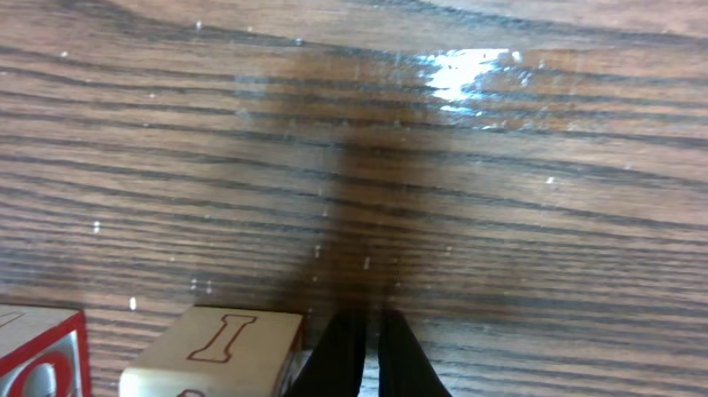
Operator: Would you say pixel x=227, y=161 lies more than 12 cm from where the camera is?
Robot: No.
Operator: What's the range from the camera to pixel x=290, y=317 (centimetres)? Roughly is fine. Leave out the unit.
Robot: 10
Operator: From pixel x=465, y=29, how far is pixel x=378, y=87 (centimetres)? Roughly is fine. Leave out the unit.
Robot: 2
